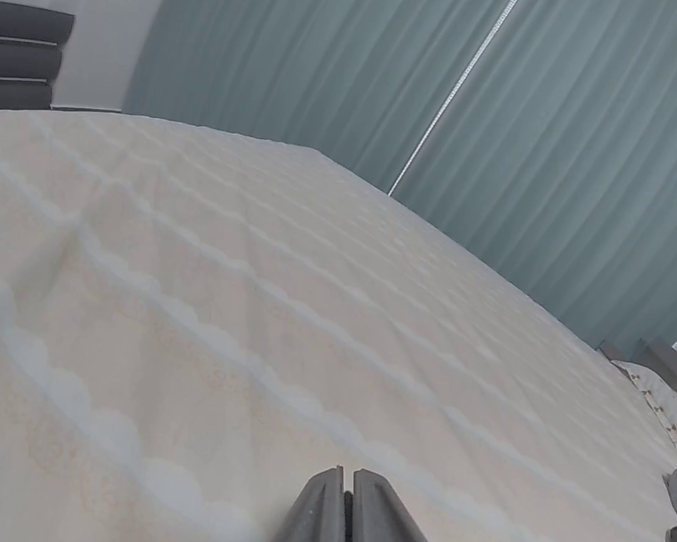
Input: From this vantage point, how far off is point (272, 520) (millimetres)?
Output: I'd say 102 mm.
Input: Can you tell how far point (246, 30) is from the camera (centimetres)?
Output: Around 137.7 cm.
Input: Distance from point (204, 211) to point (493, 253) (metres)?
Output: approx 1.367 m
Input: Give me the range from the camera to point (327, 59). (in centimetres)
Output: Point (327, 59) sits about 133.6 cm away.
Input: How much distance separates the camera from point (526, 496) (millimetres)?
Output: About 178 mm.
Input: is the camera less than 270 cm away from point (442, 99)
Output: yes
